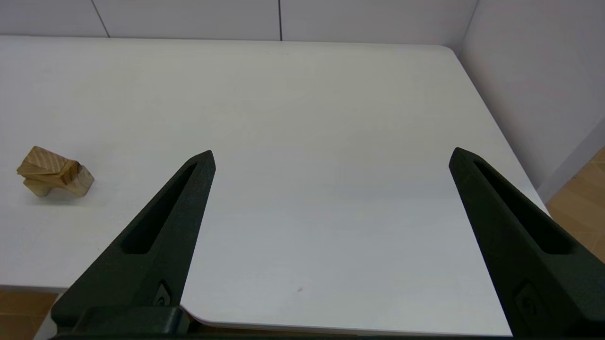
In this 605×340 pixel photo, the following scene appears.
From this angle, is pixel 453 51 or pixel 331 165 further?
pixel 453 51

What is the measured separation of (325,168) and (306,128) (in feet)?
0.288

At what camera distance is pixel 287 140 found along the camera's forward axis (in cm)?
43.0

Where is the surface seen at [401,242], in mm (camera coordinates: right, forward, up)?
(100, 313, -72)

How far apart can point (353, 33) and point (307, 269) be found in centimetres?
54.0

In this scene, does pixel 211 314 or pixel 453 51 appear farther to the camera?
pixel 453 51

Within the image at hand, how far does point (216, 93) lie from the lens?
0.518 m

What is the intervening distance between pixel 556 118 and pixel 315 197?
32.2cm

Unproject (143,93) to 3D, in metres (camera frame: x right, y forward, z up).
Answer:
(-0.275, 0.521, 0.138)

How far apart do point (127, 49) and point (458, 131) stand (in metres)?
0.663

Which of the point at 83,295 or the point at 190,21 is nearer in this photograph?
the point at 83,295

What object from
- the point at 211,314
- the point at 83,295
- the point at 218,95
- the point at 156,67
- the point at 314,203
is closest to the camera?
the point at 83,295

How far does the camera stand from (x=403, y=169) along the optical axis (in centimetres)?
38.8

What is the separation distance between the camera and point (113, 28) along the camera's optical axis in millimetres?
672

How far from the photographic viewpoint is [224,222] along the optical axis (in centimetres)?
33.2

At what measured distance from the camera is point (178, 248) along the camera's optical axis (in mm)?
86

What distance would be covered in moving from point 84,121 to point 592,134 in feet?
2.195

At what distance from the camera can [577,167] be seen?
0.366 meters

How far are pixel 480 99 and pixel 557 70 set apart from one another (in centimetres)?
12.2

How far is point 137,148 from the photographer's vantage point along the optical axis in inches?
16.55

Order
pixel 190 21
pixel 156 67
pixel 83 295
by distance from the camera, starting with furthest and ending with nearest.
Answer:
pixel 190 21 > pixel 156 67 > pixel 83 295

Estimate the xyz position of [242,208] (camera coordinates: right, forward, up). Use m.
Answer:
(-0.069, 0.345, -0.040)

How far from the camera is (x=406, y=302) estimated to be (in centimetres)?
27.0
